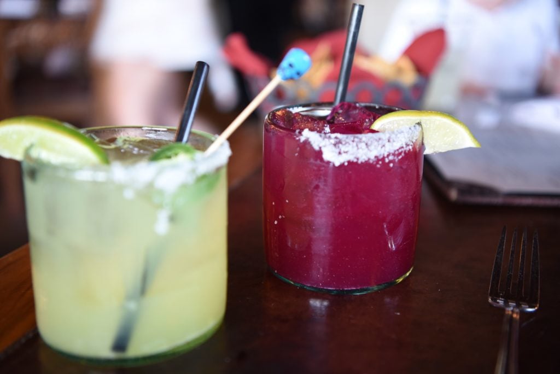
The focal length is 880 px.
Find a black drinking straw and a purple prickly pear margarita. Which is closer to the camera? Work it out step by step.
Black drinking straw: pixel (144, 280), depth ≈ 36.6 cm
Purple prickly pear margarita: pixel (340, 196), depth ≈ 41.7 cm
Depths: 36.6 < 41.7
Closer to the camera: black drinking straw
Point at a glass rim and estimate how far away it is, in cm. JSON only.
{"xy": [134, 167], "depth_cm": 35.3}
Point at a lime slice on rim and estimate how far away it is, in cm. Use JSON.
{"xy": [432, 129], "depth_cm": 43.5}
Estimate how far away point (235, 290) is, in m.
0.435
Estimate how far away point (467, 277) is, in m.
0.456
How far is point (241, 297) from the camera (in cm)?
42.7
